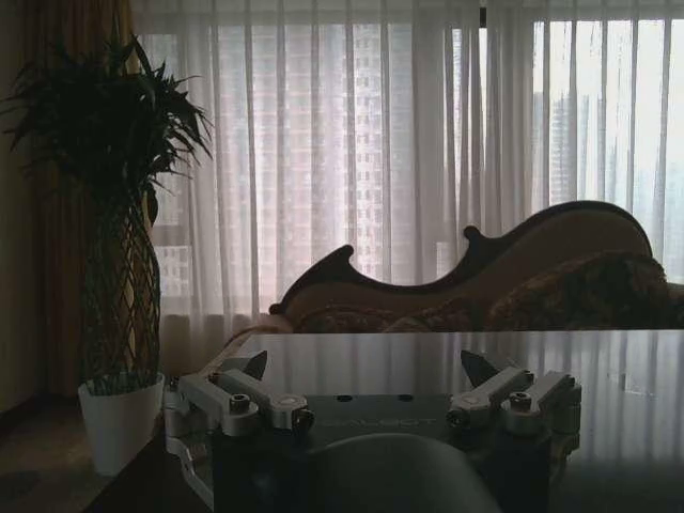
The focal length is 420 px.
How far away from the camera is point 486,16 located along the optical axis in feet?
7.710

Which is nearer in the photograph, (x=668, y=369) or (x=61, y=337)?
(x=668, y=369)

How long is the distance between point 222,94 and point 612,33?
7.302 feet

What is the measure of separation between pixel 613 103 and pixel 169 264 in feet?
8.923

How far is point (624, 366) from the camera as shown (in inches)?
18.52

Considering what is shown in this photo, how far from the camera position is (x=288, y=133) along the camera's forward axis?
7.740 feet

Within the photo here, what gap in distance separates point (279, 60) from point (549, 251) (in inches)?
67.98

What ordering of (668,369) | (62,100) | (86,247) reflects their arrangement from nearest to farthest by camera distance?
(668,369)
(62,100)
(86,247)

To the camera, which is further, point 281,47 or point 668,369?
point 281,47

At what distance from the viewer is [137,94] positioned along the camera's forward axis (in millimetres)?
1516

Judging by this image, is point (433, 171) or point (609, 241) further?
point (433, 171)

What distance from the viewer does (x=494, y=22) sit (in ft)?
7.716

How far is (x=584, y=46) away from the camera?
7.738 feet

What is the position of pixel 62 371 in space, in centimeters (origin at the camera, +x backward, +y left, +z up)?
(-223.7, 150.3, -58.7)

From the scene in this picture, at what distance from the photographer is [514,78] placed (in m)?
2.372

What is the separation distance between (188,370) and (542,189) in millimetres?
2284

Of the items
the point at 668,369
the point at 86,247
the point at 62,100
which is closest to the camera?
the point at 668,369

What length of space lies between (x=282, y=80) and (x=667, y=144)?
221.6cm

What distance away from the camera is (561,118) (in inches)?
93.83

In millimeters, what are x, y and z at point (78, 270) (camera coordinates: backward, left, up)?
(-2219, 1404, -47)

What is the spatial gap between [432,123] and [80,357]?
2.234 meters

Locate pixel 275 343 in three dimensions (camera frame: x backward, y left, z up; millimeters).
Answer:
(-592, 95, -115)

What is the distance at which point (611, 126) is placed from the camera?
2.383m
